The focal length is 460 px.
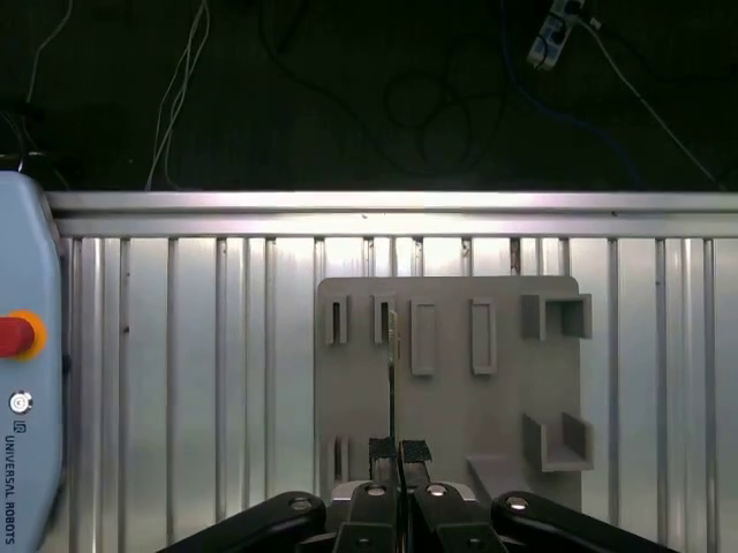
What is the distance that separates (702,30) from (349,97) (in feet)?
3.205

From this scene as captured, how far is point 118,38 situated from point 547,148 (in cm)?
120.0

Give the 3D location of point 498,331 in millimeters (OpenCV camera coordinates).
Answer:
(104, 38, 362)

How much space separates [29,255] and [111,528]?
8.94 inches

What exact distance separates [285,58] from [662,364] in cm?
117.9

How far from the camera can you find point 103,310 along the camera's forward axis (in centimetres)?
37.2

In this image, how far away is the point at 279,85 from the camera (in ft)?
3.999

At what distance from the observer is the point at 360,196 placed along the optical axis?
37.2 cm

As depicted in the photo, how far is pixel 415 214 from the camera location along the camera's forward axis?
0.374 m

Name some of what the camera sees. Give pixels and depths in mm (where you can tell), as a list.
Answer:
- ram (393, 370)
- tray (496, 392): 360 mm

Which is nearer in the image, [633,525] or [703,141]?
[633,525]

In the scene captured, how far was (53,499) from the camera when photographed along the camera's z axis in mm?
340

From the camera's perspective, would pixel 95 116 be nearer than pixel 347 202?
No

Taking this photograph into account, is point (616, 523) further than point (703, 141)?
No

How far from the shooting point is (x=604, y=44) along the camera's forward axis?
1.223m

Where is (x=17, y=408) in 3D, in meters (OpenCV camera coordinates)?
(-0.259, 0.093, 0.335)

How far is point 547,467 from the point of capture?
12.65 inches

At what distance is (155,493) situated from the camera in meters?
0.368
